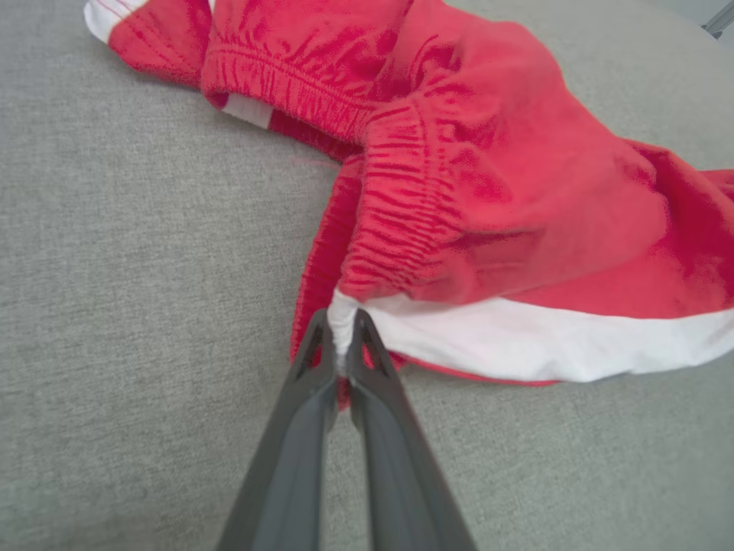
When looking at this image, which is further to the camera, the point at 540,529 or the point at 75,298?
the point at 540,529

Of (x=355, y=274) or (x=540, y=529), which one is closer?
(x=355, y=274)

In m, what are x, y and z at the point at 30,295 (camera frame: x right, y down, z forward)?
(-0.111, 0.007, 0.116)

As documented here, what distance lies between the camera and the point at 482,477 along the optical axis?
14.8 centimetres

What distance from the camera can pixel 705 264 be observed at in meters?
0.194

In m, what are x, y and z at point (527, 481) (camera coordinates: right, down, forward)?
(0.067, 0.087, 0.155)

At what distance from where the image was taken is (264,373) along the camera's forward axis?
0.132 meters

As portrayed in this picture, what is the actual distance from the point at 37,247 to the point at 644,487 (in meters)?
0.279

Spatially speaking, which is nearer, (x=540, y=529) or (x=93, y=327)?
(x=93, y=327)

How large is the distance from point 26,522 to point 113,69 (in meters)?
0.177

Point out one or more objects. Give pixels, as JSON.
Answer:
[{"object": "garment", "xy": [511, 192]}]

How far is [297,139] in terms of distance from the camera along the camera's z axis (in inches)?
6.89

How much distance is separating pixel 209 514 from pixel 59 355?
0.070 meters

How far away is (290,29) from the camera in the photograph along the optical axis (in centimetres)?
15.2

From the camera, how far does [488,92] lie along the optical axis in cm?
13.5

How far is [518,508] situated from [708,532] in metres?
0.119

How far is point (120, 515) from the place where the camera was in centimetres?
10.5

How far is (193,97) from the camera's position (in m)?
0.168
